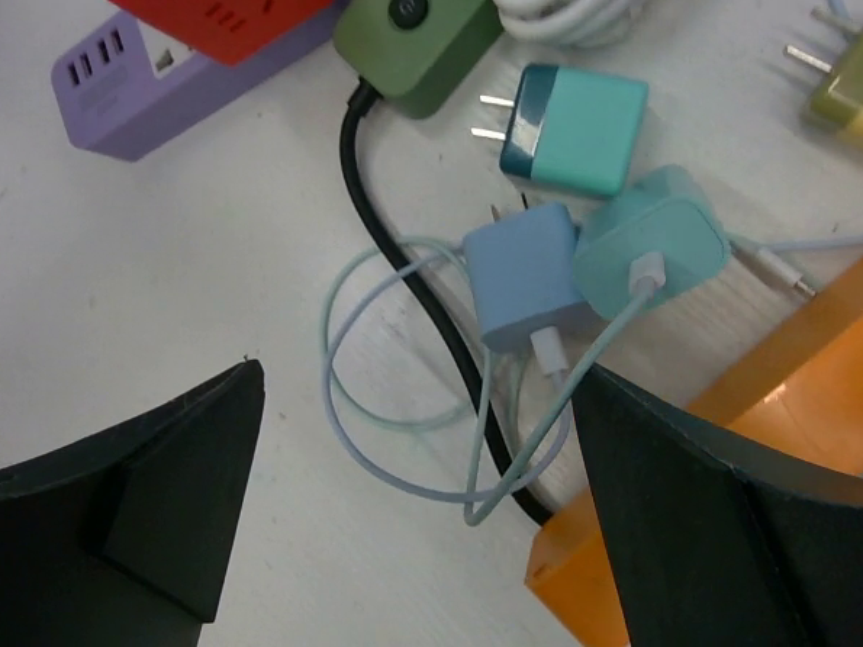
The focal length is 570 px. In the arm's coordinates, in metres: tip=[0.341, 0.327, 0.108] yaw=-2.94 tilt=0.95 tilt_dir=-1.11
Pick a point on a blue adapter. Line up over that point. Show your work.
Blue adapter: at (527, 277)
Going straight down, the gripper lands at: (489, 358)
Error right in the image: about 0.019 m
Error up in the image: about 0.031 m
Image right, in the arm's axes = (cos(yaw), sin(yaw)) = (cos(-2.94), sin(-2.94)) = (-0.980, -0.200)
Image up, in the arm's axes = (-sin(yaw), cos(yaw)) = (0.200, -0.980)
Move = error right * image right + error up * image up = 0.019 * (-0.980, -0.200) + 0.031 * (0.200, -0.980) = (-0.012, -0.034) m
Goal = tip + move = (0.341, 0.327) + (-0.012, -0.034) = (0.329, 0.293) m
Length of the move = sqrt((-0.012)^2 + (-0.034)^2) = 0.036 m
Lined up already (within 0.02 m)? 0.036 >= 0.02, so no
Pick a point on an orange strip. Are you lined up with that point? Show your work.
Orange strip: at (805, 404)
Going straight down, the gripper lands at: (489, 358)
Error right in the image: about 0.098 m
Error up in the image: about -0.008 m
Image right, in the arm's axes = (cos(yaw), sin(yaw)) = (cos(-2.94), sin(-2.94)) = (-0.980, -0.200)
Image up, in the arm's axes = (-sin(yaw), cos(yaw)) = (0.200, -0.980)
Move = error right * image right + error up * image up = 0.098 * (-0.980, -0.200) + (-0.008) * (0.200, -0.980) = (-0.098, -0.012) m
Goal = tip + move = (0.341, 0.327) + (-0.098, -0.012) = (0.243, 0.315) m
Length of the move = sqrt((-0.098)^2 + (-0.012)^2) = 0.099 m
Lined up (within 0.02 m)? 0.099 >= 0.02, so no
